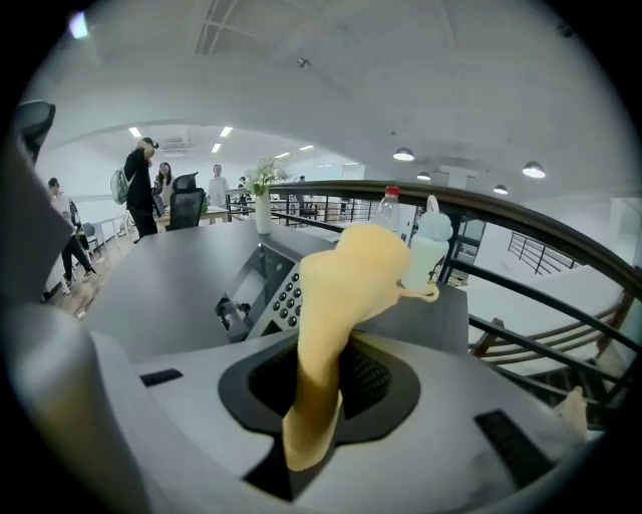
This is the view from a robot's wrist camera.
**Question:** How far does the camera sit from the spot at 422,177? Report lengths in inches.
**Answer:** 177.3 inches

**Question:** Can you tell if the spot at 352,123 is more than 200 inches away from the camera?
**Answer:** no

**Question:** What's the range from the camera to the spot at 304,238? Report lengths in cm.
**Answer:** 65.2 centimeters

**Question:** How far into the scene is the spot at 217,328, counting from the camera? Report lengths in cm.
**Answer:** 18.6 centimeters

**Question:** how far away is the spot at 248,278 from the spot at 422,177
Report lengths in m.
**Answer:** 6.333 meters

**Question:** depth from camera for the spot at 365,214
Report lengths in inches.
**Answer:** 221.6 inches

